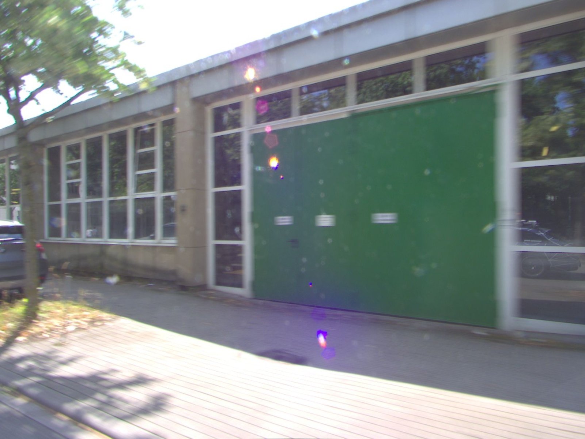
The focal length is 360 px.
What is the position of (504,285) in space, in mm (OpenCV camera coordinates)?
(3080, 920, 5205)

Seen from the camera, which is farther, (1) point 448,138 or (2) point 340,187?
(2) point 340,187

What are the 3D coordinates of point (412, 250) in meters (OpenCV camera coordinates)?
(1.97, 0.48, 5.89)

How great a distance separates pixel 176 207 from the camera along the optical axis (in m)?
9.63

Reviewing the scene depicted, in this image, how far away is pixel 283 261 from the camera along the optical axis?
23.7 feet

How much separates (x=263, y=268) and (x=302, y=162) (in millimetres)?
2245

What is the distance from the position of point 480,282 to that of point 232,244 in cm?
492

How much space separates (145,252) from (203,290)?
2243 millimetres

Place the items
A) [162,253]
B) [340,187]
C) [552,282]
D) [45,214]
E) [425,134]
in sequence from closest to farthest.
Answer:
[552,282] → [425,134] → [340,187] → [162,253] → [45,214]

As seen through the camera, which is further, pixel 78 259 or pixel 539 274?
pixel 78 259

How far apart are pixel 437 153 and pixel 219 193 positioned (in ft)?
16.2

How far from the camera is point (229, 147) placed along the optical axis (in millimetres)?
9024

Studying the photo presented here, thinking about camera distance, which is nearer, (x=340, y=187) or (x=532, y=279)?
(x=532, y=279)

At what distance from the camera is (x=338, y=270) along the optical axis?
21.6 ft

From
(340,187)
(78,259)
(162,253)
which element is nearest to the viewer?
(340,187)

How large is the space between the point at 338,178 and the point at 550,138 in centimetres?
1406

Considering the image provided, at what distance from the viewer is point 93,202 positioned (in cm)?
1103

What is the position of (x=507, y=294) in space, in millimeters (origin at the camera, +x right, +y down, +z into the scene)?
(3100, 1045, 5164)

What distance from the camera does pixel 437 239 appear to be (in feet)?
18.7

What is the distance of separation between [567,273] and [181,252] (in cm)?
707

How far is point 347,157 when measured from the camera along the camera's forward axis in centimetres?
648

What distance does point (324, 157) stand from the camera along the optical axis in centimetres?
674

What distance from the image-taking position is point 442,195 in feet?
18.6
